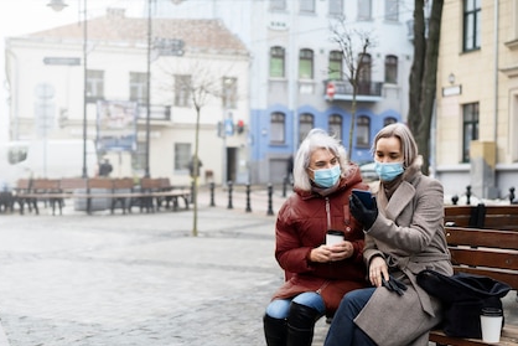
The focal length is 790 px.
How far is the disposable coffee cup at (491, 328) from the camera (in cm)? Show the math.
Endpoints: (491, 307), (491, 343)
Real span ≈ 17.2 cm
Apparent span = 343 - 307 = 36 px
Distance = focal length × real span / apparent span = 790 × 17.2 / 36 = 377.4 cm
